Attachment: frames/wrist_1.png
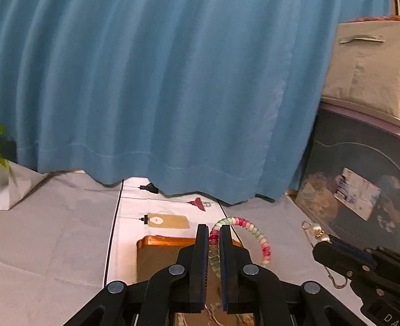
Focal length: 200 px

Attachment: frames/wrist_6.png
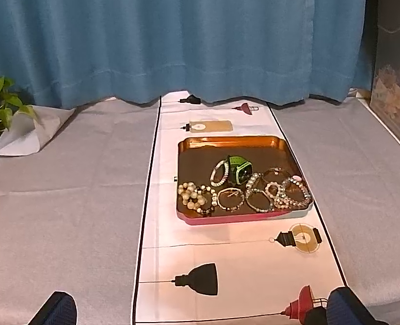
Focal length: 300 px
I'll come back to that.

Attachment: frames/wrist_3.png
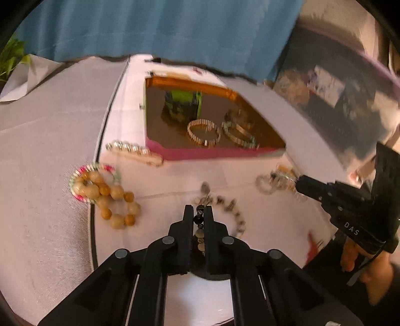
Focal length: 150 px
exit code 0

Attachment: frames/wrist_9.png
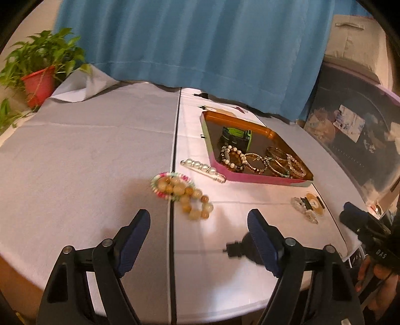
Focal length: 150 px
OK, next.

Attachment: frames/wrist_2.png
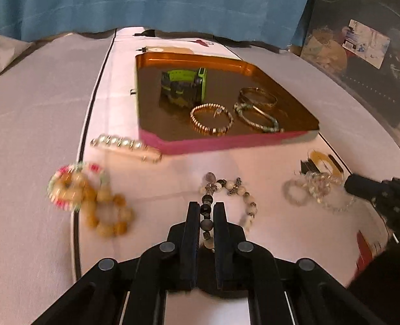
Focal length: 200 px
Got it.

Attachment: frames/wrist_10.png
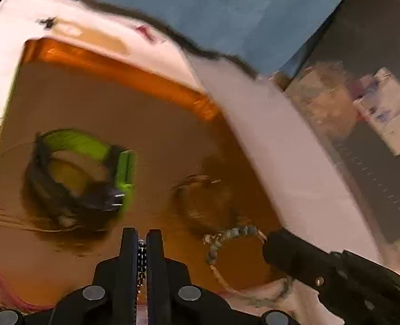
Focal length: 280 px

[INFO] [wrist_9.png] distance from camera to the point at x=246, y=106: 25.7 inches
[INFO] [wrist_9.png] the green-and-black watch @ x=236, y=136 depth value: 11.9 inches
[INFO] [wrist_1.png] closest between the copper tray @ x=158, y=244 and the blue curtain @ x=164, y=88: the copper tray
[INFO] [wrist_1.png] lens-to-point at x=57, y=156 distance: 20.1 inches
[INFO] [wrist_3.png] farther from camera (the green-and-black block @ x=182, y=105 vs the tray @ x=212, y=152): the green-and-black block
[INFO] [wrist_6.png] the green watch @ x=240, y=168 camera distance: 22.9 inches
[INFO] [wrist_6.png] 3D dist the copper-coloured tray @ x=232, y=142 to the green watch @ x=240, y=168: 5.5 inches
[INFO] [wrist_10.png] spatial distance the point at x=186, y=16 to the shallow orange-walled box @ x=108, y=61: 9.3 inches
